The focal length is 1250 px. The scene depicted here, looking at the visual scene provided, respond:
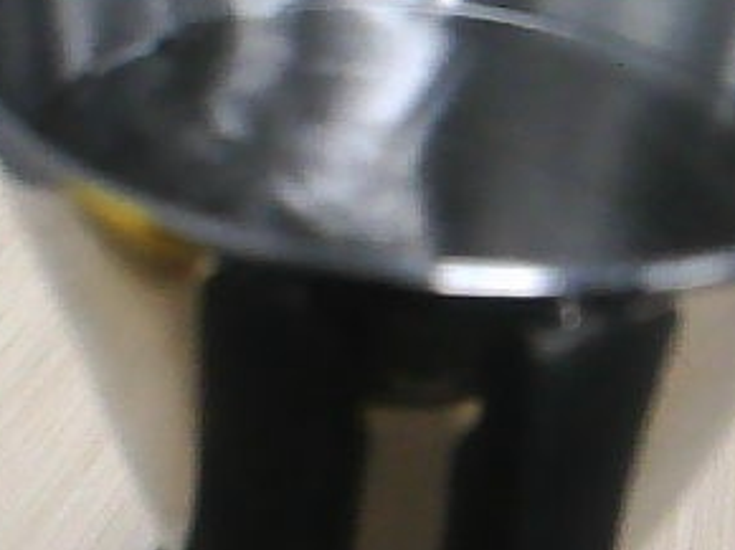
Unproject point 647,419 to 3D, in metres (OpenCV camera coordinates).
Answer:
(0.012, 0.006, 0.053)

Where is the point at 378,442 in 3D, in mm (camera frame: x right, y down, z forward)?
(0, 7, 55)

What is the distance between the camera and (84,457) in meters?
0.199

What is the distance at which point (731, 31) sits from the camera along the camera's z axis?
8.4 centimetres

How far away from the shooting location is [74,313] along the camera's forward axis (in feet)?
0.202

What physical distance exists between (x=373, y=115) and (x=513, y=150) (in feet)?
0.042

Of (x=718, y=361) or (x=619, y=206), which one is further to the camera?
(x=619, y=206)

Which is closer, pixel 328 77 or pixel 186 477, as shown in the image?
pixel 186 477

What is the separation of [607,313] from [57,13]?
4.1cm

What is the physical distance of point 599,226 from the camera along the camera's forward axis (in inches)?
3.77

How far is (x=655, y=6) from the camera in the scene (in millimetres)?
88

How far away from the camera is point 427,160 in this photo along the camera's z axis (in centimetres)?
10.1

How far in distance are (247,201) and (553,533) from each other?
34 millimetres

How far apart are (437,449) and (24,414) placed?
16.3 centimetres

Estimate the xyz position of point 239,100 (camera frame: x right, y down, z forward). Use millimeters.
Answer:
(-9, -12, 88)

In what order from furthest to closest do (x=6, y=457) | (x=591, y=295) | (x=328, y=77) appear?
(x=6, y=457) → (x=328, y=77) → (x=591, y=295)

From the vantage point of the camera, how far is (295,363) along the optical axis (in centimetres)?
5.3

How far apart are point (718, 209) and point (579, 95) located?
0.049 feet

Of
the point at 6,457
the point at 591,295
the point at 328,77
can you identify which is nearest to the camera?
the point at 591,295

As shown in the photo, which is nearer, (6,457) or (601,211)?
(601,211)

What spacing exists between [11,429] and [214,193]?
13.4 centimetres

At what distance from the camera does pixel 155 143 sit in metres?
0.079

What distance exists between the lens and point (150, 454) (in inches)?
2.59
